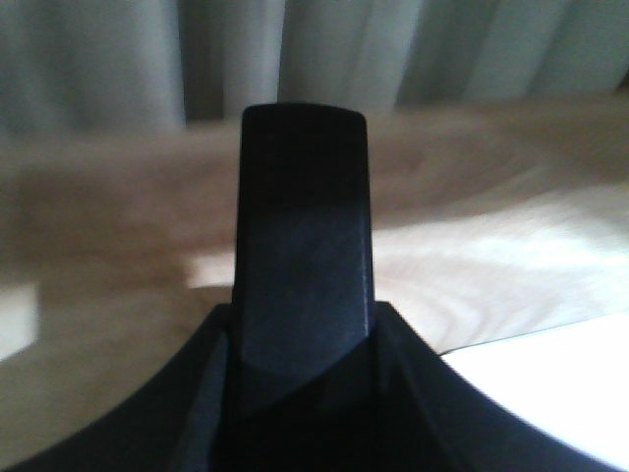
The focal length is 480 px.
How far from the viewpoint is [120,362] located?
19.1 centimetres

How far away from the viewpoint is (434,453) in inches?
2.44

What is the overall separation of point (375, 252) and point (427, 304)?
0.036 meters

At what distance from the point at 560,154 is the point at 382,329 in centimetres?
27.0

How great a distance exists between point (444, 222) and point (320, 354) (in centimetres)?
18.6

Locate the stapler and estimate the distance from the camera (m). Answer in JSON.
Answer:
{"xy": [306, 197], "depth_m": 0.105}

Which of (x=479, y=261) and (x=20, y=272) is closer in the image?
(x=20, y=272)

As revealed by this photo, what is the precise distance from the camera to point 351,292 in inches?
3.86

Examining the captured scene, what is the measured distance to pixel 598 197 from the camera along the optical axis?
0.286 m

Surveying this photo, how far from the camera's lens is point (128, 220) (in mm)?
238

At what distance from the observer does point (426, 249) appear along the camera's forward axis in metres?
0.246

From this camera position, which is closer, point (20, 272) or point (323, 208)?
point (323, 208)

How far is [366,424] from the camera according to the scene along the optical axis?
69mm

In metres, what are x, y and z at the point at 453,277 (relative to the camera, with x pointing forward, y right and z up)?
(0.236, 0.073, -0.031)

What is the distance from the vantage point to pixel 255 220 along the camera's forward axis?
0.104m

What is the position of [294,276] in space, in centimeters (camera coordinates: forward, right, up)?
(9.9, -0.2, -1.3)

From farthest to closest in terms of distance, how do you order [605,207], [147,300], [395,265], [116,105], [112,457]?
[116,105] → [605,207] → [395,265] → [147,300] → [112,457]

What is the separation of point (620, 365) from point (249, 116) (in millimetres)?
203

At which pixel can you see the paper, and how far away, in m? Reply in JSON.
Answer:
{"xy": [560, 392], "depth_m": 0.202}
